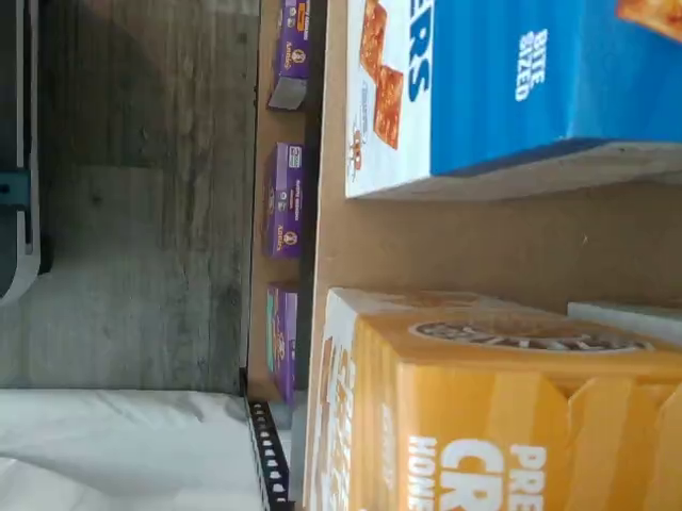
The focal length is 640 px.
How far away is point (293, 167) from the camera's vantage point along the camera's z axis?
0.767 metres

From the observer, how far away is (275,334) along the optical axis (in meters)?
0.857

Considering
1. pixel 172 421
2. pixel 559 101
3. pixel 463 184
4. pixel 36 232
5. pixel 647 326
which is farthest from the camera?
pixel 172 421

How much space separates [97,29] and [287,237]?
49.1 centimetres

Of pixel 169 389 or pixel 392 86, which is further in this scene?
pixel 169 389

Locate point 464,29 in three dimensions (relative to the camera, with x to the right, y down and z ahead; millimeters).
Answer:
(29, -62, 167)

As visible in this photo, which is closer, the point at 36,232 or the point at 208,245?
the point at 36,232

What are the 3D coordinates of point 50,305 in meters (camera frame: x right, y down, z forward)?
(-0.452, 0.057, 0.976)

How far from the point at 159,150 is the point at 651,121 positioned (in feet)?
3.167

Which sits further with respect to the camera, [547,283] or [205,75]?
[205,75]

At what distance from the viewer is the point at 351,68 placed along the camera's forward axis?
0.306 m

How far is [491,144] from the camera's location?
148 mm

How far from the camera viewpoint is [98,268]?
988mm

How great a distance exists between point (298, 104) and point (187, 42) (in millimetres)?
229

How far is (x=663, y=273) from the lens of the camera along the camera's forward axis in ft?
1.162

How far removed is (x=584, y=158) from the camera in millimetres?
142

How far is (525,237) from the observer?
33.8 centimetres

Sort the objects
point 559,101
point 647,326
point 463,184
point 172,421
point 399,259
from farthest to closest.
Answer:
point 172,421
point 399,259
point 647,326
point 463,184
point 559,101

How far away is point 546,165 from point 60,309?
958 mm

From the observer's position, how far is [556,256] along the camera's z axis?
34.2 centimetres

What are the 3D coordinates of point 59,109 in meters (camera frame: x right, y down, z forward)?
(-0.435, -0.236, 0.968)

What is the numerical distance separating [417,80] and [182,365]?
891 millimetres

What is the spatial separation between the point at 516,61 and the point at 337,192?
18.8 cm
